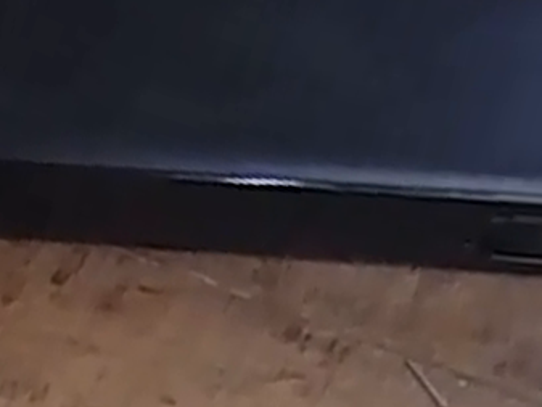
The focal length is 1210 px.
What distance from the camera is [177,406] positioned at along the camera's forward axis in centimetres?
21.0

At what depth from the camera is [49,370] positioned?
0.710 ft

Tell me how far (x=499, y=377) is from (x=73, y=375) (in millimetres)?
76

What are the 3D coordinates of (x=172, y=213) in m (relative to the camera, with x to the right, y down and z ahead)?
(-0.018, 0.002, 0.222)

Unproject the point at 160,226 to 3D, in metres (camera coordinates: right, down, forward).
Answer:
(-0.021, 0.004, 0.225)

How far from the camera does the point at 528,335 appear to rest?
8.59 inches

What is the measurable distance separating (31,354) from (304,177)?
0.194 feet

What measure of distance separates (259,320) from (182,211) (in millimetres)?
25

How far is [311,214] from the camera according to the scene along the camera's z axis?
21.8 centimetres

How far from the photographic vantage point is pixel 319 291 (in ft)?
0.736

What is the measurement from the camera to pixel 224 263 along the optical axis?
229 millimetres

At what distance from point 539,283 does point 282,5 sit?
7.9cm

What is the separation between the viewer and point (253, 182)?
21.4cm

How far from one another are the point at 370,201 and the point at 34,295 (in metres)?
0.065

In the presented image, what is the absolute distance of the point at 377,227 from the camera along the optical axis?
220 mm

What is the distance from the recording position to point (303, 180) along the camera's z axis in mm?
214

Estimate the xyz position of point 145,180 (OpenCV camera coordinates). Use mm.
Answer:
(-22, -4, 215)

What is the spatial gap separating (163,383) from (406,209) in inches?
2.08
